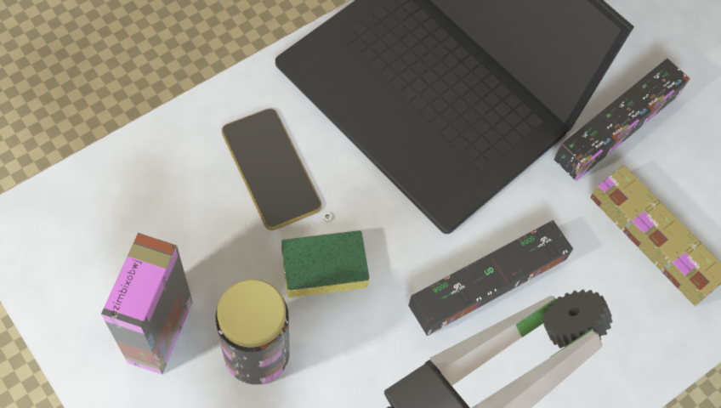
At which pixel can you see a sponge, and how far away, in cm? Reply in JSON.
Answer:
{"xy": [325, 263], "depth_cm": 119.0}

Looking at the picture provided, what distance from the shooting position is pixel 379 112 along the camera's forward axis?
130.2 centimetres

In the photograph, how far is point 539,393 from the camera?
82.6 cm

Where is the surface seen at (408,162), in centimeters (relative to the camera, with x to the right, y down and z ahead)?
(5.9, -5.1, 127.4)

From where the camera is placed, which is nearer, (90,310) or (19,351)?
(90,310)

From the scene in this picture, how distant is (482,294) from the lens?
1180 mm

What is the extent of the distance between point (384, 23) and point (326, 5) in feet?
2.555

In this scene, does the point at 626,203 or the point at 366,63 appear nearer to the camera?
the point at 626,203

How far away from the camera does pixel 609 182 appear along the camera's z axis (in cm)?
125.0

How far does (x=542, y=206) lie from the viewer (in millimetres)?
1273

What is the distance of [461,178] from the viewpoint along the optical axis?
127.0 centimetres

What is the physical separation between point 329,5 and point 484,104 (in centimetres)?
87.4

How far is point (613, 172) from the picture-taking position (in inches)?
49.47

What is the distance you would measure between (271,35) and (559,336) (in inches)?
52.75

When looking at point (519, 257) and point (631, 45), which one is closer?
point (519, 257)

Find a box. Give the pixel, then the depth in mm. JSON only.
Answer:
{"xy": [490, 277], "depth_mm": 1190}

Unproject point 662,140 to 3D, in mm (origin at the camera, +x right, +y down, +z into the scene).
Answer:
(388, -81, 1322)

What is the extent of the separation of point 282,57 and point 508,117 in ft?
0.985

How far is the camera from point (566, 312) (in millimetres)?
872
